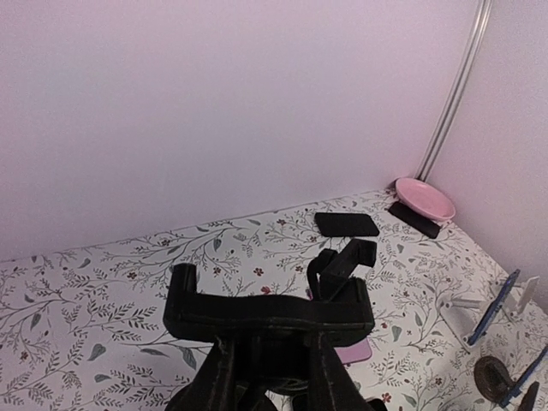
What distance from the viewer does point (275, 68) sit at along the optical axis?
17.29 inches

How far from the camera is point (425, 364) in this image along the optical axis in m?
0.38

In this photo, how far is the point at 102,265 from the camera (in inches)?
16.86

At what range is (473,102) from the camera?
65.8 centimetres

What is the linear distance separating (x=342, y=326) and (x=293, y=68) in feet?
1.46

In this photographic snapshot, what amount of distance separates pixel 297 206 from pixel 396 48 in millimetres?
417

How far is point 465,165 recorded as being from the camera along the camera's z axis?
28.39 inches

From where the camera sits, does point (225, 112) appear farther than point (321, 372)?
Yes

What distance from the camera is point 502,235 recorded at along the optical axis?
2.081 feet

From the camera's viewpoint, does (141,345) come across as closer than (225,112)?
Yes

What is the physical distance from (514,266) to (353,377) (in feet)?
2.02

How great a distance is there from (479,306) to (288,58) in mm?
620

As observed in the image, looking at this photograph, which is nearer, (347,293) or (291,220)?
(347,293)

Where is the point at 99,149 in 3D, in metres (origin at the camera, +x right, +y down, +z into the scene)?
(-0.253, -0.076, 0.376)

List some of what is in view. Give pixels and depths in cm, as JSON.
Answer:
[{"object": "empty clamp", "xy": [347, 258], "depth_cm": 24.4}]

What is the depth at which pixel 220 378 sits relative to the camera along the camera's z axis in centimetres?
6.6

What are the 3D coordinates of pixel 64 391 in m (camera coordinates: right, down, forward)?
(-0.264, 0.243, 0.252)

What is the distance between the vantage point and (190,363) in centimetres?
33.7
